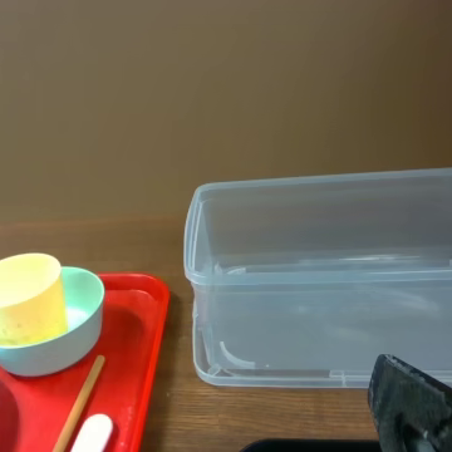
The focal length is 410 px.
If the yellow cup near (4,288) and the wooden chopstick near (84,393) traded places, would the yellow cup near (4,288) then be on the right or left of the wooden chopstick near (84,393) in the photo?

right

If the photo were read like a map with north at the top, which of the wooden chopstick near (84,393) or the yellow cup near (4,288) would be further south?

the wooden chopstick

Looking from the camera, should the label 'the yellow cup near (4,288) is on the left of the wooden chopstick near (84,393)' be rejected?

no

